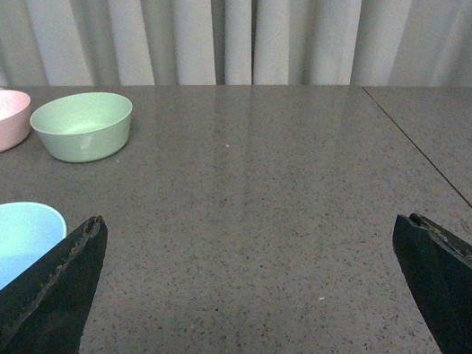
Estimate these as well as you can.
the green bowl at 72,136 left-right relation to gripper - left
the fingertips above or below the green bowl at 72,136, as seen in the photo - below
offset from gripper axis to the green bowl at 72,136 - left 16 cm and down 12 cm
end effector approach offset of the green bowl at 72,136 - 26 cm
